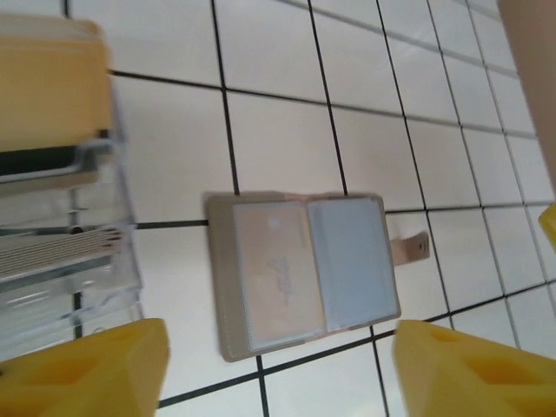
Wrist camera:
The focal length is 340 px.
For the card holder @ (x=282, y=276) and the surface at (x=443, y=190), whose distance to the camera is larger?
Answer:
It's the surface at (x=443, y=190).
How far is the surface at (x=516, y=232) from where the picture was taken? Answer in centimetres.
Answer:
It's 41.1 centimetres away.
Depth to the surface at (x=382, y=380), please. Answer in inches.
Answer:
The depth is 10.3 inches.
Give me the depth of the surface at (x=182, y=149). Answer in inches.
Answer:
The surface at (x=182, y=149) sits about 8.9 inches away.
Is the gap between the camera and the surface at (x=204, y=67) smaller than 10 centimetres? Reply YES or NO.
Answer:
NO
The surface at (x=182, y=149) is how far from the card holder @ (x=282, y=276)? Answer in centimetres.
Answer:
About 10.8 centimetres, straight-line.
